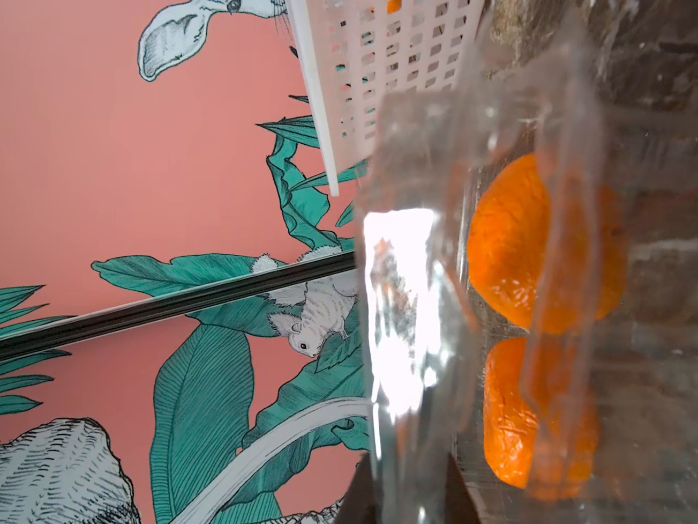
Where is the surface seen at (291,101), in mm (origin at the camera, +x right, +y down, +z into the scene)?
(-74, -204, 508)

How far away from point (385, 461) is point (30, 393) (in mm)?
978

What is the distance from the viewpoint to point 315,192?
2.181ft

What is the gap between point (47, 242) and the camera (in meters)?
0.66

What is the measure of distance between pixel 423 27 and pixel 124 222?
0.62m

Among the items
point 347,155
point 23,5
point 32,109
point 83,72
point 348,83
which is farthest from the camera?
point 32,109

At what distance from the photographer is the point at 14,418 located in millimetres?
793

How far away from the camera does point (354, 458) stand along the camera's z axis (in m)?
0.68

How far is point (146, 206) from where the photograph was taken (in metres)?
0.63

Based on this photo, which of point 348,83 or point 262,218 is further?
point 262,218

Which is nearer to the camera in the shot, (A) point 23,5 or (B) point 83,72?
(A) point 23,5

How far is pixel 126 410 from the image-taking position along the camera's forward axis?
774 mm

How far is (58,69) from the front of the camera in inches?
17.49

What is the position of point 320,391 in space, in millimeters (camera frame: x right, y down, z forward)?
(-51, 242, 740)

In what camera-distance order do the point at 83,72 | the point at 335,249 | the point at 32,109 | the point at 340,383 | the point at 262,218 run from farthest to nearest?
the point at 335,249 > the point at 340,383 > the point at 262,218 > the point at 32,109 > the point at 83,72

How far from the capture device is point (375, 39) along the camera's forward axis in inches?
6.76

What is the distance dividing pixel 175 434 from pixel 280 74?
2.076 ft

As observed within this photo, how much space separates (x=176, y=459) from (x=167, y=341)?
0.728 ft

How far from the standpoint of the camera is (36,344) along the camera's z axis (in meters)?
0.85

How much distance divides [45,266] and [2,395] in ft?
1.00

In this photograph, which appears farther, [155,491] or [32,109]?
[155,491]

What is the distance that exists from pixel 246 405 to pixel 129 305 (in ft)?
1.10

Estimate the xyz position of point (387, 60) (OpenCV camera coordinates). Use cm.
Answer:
(2.1, -9.7, 18.5)
